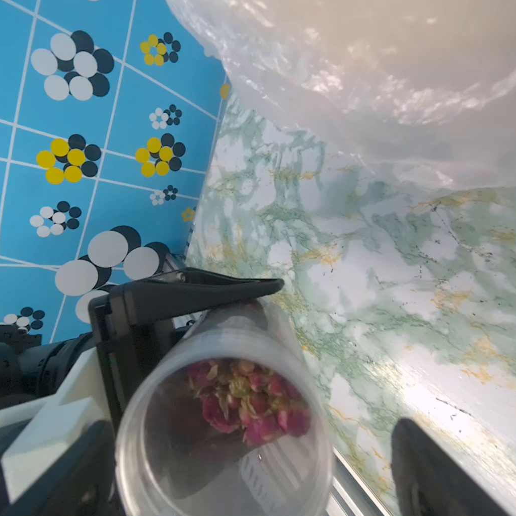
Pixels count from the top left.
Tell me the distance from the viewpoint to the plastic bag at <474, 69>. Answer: 8.6 centimeters
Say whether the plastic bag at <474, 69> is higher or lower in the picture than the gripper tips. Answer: Higher
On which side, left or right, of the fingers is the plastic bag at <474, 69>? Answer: Right
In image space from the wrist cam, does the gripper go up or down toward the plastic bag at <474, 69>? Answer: Up
